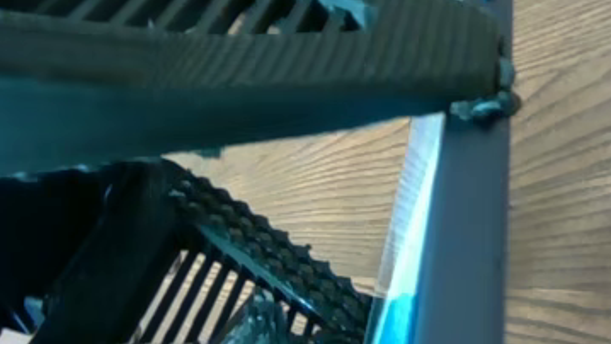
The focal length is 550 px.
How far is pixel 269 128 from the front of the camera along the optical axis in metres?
0.059

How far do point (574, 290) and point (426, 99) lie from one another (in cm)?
21.7

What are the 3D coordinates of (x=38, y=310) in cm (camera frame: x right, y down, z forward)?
(-5.7, 3.0, 12.8)

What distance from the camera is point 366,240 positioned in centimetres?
39.7

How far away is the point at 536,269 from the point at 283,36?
23.9 cm

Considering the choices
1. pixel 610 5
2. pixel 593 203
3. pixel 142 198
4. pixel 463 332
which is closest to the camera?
pixel 463 332

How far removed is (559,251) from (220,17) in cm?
23.1

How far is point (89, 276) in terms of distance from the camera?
0.440 feet

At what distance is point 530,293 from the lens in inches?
10.20

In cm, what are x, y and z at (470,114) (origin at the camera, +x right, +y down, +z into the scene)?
(1.8, -0.6, 5.9)

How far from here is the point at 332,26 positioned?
2.56 inches

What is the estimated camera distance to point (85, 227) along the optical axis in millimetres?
143

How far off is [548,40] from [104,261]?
0.890 ft

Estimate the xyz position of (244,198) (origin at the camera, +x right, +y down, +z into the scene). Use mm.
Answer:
(-69, 29, 657)

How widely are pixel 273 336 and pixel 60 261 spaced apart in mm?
73

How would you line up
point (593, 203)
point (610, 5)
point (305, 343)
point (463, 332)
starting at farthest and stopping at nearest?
point (610, 5) → point (593, 203) → point (305, 343) → point (463, 332)

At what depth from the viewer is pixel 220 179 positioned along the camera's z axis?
769 mm

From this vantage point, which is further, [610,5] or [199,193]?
[610,5]

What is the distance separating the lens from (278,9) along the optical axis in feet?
0.229

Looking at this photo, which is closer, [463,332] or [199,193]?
[463,332]

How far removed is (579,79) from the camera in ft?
0.902

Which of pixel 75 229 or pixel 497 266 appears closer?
pixel 497 266

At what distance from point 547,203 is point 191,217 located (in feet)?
0.631
